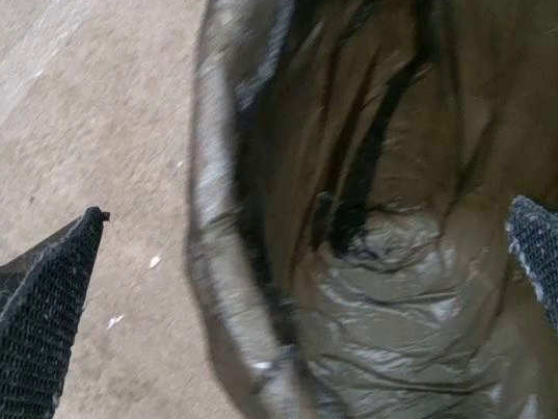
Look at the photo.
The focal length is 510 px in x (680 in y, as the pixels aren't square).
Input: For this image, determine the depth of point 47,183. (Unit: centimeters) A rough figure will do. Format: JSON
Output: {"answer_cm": 37}
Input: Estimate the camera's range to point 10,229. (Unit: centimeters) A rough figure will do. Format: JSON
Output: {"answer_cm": 35}
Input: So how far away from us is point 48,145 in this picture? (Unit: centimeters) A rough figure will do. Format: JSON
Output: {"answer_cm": 38}
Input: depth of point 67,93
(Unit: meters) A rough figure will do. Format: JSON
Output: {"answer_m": 0.40}
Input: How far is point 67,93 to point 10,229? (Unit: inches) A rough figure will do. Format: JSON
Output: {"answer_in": 4}
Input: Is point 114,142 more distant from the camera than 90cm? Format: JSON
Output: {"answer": false}
